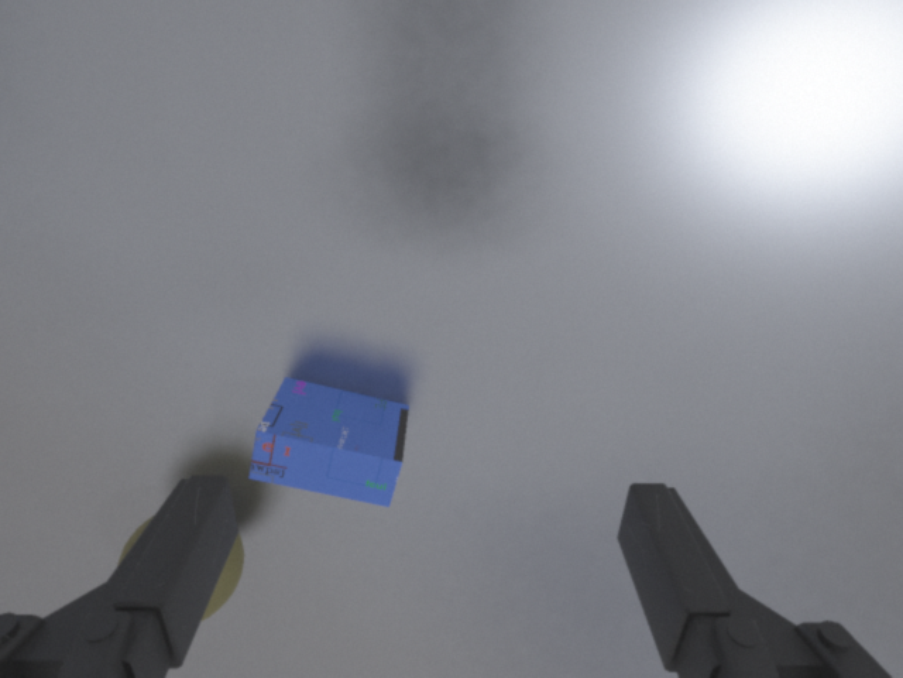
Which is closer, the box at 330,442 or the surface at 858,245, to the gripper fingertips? the box at 330,442
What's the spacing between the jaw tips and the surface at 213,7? 8.9 in
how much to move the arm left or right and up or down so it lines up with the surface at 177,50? left 4.3 in, up 3.6 in
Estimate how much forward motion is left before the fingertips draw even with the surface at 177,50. 7.0 in
